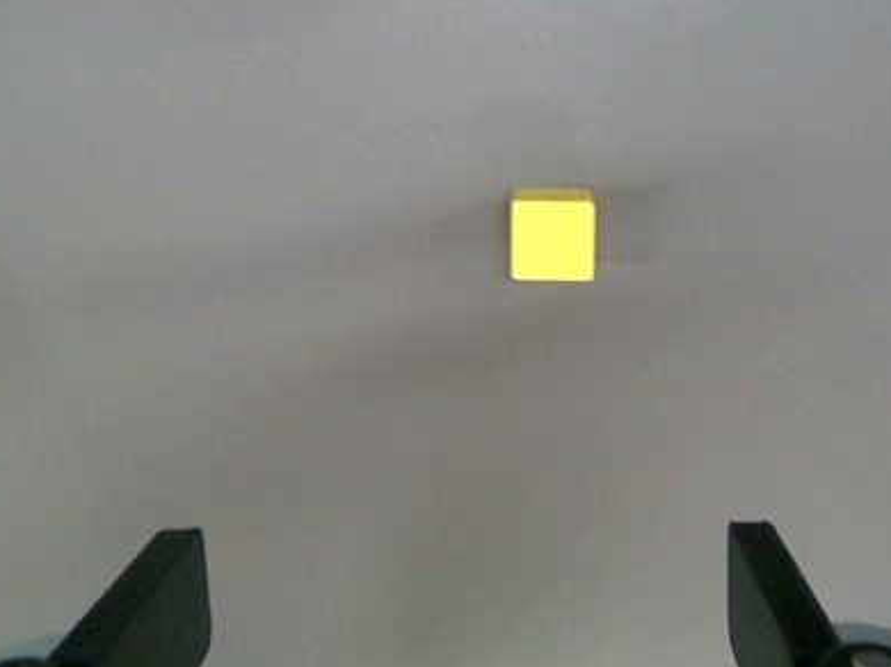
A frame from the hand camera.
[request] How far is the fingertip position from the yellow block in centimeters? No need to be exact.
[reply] 38 cm
